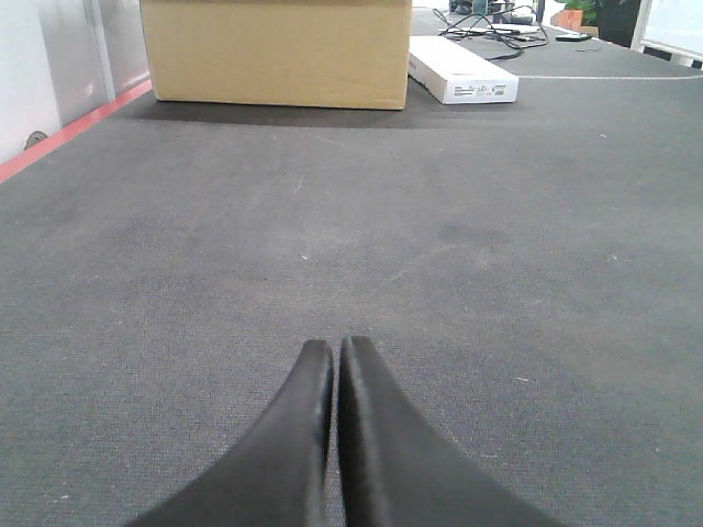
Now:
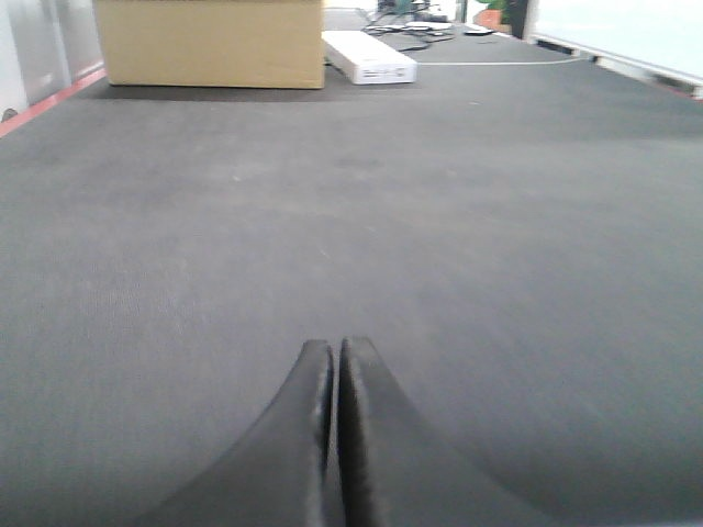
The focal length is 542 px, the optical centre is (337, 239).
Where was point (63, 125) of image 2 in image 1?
[92, 157]
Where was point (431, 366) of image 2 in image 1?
out of view
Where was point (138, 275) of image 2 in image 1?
[151, 475]
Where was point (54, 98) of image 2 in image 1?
[93, 115]
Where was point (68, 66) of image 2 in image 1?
[112, 75]
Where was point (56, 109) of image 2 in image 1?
[90, 133]
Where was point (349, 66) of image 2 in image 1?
[436, 81]
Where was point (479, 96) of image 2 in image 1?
[606, 124]
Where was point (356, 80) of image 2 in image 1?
[446, 99]
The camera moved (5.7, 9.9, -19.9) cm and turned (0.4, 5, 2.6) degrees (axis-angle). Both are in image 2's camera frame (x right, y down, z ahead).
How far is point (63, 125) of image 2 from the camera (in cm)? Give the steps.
Same point in image 1: (92, 157)
Lens distortion: small
With the camera's turn undone = (92, 157) rotated by (-0.4, -5, -2.6) degrees = (29, 170)
Disparity in y = 170 - 125 = 45 px
Pixels from centre = 170 - 239 = -69 px
Depth = (focal length * move down - pixels from centre * move ahead) / disparity = (542 * 9.9 - (-69) * (-19.9)) / 45 = (5365.8 - 1373.1) / 45 = 3992.7 / 45 = 88.7 cm
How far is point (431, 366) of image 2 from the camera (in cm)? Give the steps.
Same point in image 1: out of view, so can't triangulate
Depth by eye ~ 37.0 cm
